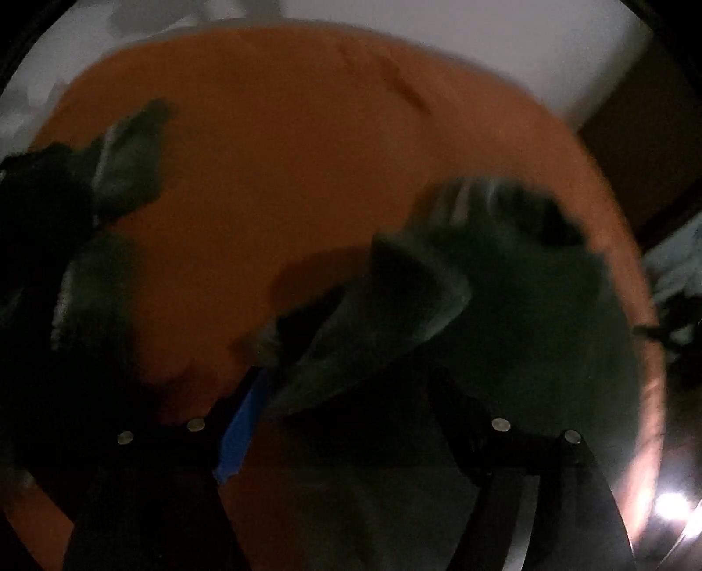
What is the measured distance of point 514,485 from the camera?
0.049 meters

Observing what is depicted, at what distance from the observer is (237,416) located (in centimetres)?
8.3
